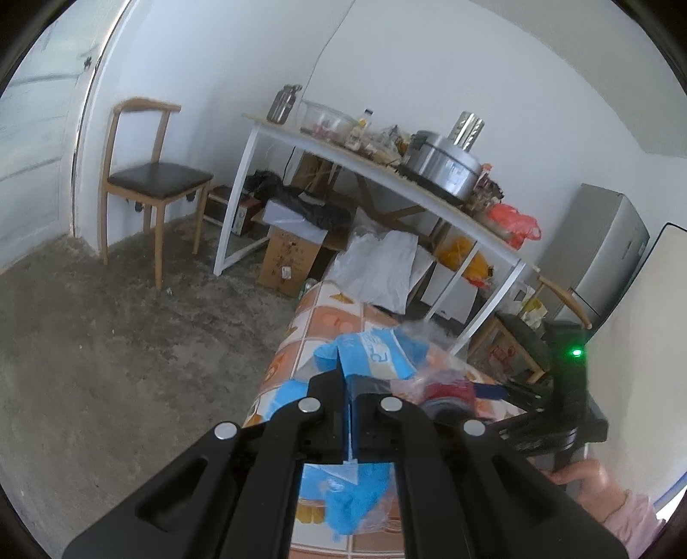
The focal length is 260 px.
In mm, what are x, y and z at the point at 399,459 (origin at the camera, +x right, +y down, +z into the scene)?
(16, 48, 61)

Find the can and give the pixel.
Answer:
(449,394)

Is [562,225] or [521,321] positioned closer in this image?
[521,321]

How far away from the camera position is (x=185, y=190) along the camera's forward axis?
82.5cm

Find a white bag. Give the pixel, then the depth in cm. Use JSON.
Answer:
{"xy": [382, 267], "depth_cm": 140.9}

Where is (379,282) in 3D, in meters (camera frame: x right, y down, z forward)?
(0.202, -0.027, 1.431)

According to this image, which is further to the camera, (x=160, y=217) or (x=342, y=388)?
(x=160, y=217)

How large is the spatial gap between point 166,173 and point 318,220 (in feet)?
2.291

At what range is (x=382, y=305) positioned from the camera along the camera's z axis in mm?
1495

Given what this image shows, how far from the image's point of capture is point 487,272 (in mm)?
1981

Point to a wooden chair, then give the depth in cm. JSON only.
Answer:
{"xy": [150, 176], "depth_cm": 76.1}

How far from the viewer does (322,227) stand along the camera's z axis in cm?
109.9

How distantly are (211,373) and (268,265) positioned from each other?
1.951ft

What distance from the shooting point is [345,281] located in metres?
1.373

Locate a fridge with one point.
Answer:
[601,254]

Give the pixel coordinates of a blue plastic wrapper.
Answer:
(374,355)

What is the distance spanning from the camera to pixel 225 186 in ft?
5.156

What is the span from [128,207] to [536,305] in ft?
8.909

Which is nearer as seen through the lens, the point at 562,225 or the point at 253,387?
the point at 253,387

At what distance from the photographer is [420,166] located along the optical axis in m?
0.810

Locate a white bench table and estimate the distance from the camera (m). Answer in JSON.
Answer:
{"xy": [387, 172], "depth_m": 0.766}

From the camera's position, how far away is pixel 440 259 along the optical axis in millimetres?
1917

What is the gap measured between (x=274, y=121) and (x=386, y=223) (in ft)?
2.854
